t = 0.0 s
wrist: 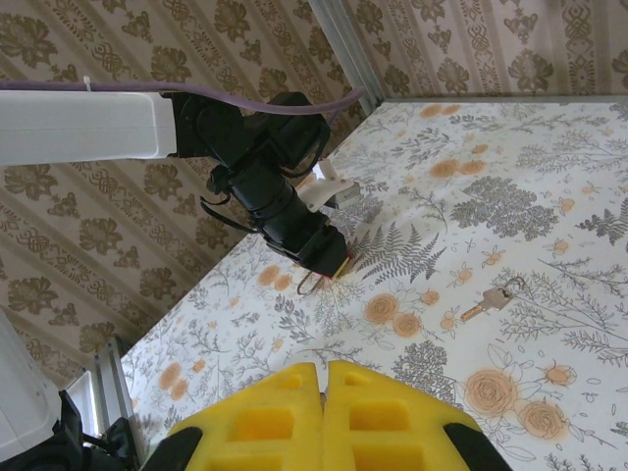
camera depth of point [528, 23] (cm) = 51.9
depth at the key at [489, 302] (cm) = 37.2
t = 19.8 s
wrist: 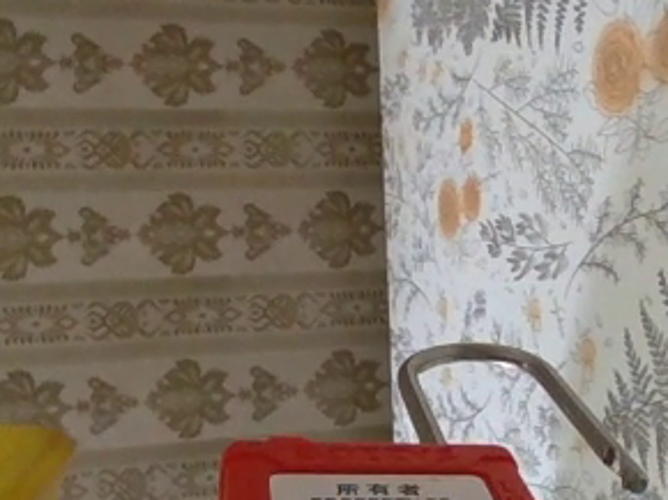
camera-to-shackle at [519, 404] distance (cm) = 49.4
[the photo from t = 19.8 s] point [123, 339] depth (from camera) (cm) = 76.5
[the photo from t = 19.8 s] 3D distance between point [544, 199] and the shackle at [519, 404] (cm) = 11.9
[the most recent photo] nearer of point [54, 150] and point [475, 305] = point [475, 305]
